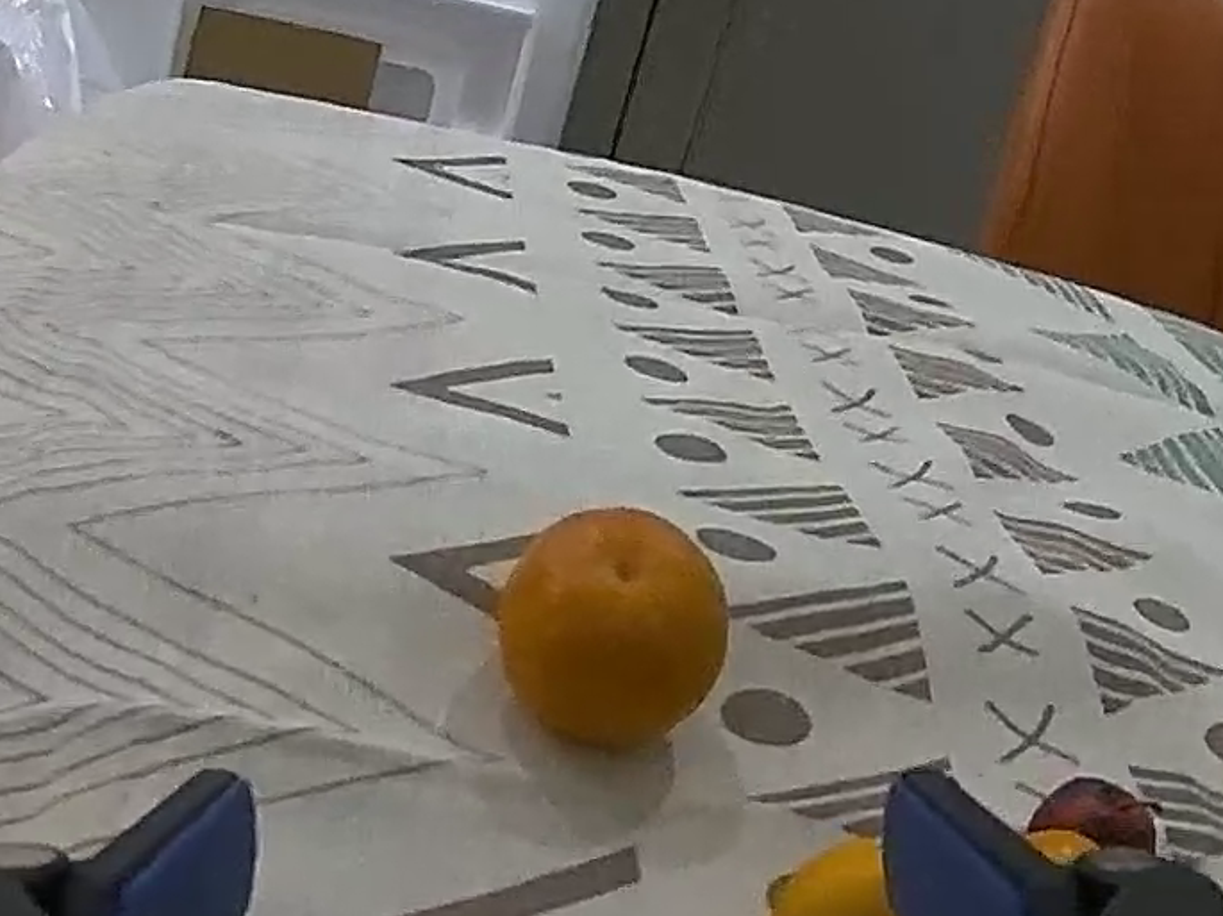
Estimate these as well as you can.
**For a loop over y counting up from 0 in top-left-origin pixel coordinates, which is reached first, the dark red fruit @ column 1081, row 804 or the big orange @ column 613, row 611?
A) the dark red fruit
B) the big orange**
B

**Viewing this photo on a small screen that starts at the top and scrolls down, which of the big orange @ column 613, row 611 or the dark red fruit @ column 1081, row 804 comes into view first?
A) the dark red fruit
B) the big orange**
B

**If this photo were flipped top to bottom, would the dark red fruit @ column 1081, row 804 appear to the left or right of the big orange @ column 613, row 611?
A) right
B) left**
A

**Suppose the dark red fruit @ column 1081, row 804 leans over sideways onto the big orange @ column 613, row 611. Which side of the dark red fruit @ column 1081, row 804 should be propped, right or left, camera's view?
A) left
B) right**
A

